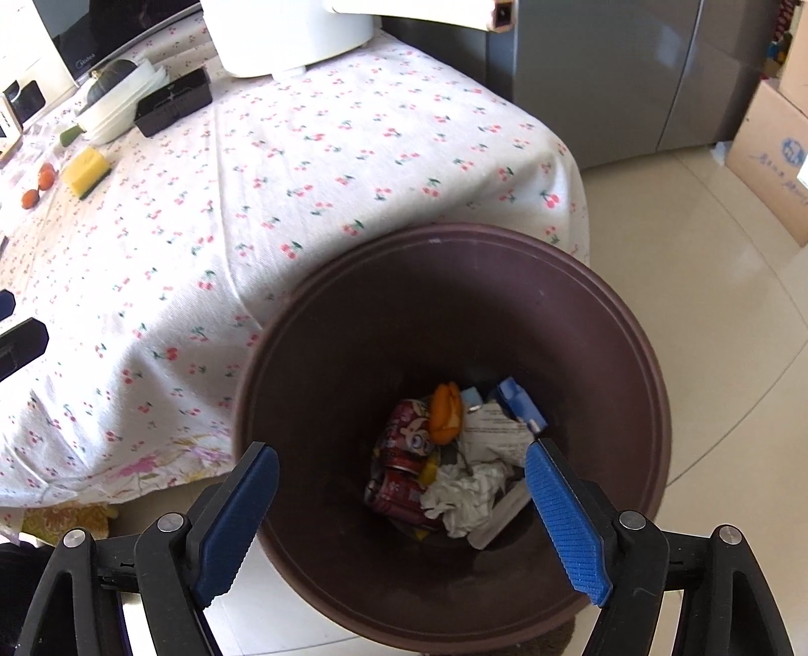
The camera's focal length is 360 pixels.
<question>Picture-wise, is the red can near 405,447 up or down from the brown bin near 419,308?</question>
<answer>down</answer>
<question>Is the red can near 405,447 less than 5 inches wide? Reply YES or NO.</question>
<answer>YES.</answer>
